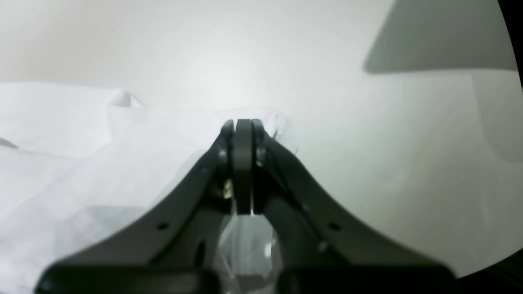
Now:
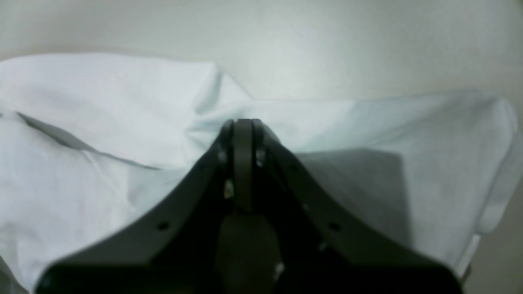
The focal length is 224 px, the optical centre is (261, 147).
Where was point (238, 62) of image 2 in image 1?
[145, 87]
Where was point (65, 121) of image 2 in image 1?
[2, 130]
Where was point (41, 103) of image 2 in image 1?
out of view
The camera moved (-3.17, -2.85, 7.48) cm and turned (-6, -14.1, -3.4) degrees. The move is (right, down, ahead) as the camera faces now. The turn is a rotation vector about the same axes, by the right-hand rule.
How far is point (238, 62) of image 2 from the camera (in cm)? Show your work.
Same point in image 1: (145, 87)
Lens distortion: small
Without the rotation = (145, 87) rotated by (6, 14.1, 3.4) degrees = (210, 63)
Disparity in x = 210 − 238 = -28 px
Pixels from centre = 210 − 261 = -51 px
Depth = (focal length × move right − pixels from centre × move ahead) ÷ disparity = (224 × (-3.17) − (-51) × 7.48) ÷ (-28) = (-710.08 − (-381.48)) ÷ (-28) = -328.6 ÷ (-28) = 11.7 cm
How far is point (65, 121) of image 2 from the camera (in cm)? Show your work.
Same point in image 1: (2, 130)
Lens distortion: too large to triangulate
Depth by eye ≈ 14.0 cm
